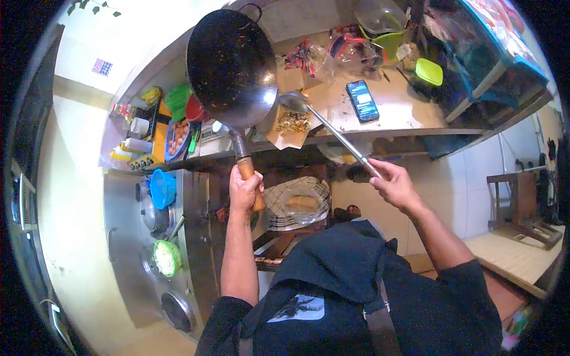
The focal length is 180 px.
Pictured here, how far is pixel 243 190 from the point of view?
40.2 cm

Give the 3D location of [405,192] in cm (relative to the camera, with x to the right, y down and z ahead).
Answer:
(22.4, 2.6, 31.0)

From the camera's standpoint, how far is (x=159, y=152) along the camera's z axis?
87.1 cm

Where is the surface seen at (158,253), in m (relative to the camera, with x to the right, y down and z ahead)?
(-0.812, 0.456, 0.835)

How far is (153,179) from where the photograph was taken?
2.846ft

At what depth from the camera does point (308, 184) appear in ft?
3.236

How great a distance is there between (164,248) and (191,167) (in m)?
0.522

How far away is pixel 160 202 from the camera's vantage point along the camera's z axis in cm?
89.6

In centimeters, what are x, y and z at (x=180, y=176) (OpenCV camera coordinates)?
(-62.6, -1.5, 90.7)

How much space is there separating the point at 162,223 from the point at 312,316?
1.144 m

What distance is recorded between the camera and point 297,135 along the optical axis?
0.638m

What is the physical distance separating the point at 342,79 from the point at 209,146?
0.675 m

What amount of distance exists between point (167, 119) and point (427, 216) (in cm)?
119.3

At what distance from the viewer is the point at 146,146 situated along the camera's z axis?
32.12 inches

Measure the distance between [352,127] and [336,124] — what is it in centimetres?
6.2

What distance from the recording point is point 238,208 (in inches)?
15.89

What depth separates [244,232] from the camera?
41.0cm

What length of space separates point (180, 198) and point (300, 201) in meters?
0.682
